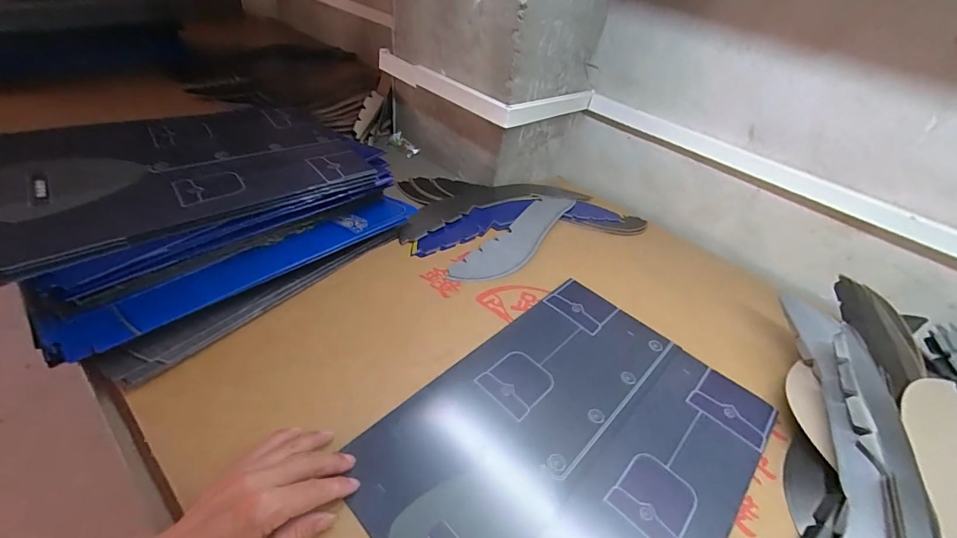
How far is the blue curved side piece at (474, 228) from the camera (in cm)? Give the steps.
Opposite edges: (417, 240), (537, 200)
Real size ≈ 20.2 cm
Apparent size = √((537 - 417)² + (240 - 200)²) = 126 px
Focal length ≈ 410 px
Depth = focal length × real size / apparent size = 410 × 20.2 / 126 = 65.7 cm
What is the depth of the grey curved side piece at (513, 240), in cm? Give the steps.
Opposite edges: (466, 280), (572, 199)
Real size ≈ 21.3 cm
Apparent size = √((572 - 466)² + (280 - 199)²) = 133 px
Depth = focal length × real size / apparent size = 410 × 21.3 / 133 = 65.7 cm
